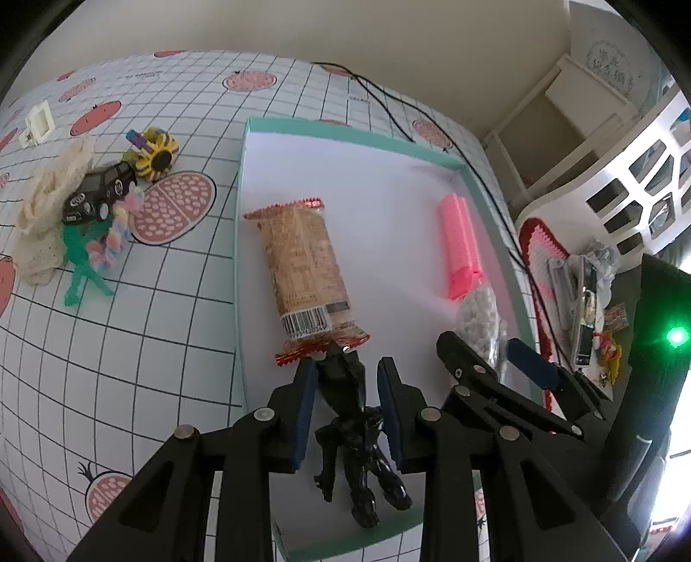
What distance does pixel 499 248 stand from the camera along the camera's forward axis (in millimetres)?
223

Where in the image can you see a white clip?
(39,121)

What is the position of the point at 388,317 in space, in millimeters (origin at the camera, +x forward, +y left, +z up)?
(178, -30, -14)

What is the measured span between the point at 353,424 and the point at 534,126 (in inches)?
24.93

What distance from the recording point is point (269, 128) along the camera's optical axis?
0.578 ft

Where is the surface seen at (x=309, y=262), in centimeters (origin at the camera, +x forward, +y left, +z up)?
(14.4, 1.8, 1.9)

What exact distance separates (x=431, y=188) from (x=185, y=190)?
0.741ft

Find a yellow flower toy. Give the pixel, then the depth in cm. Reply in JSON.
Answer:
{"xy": [156, 154], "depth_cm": 13.1}

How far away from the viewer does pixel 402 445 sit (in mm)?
68

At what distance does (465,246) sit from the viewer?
0.659ft

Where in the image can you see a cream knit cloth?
(43, 208)

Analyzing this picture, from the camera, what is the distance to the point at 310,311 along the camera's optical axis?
133mm

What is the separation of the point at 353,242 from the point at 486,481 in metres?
0.166

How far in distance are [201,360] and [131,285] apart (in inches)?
2.69

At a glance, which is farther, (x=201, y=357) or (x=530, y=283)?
(x=530, y=283)

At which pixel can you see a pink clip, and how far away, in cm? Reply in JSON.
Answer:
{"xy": [460, 247], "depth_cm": 20.3}

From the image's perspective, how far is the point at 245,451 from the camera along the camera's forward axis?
0.061 m

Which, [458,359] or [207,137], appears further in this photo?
[207,137]

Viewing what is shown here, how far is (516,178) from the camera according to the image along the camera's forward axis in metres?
0.358

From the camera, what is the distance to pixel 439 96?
1.270ft

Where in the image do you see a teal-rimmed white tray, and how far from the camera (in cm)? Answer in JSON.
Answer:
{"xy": [346, 132], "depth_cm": 19.9}

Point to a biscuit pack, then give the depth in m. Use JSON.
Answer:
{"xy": [307, 277], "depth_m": 0.140}
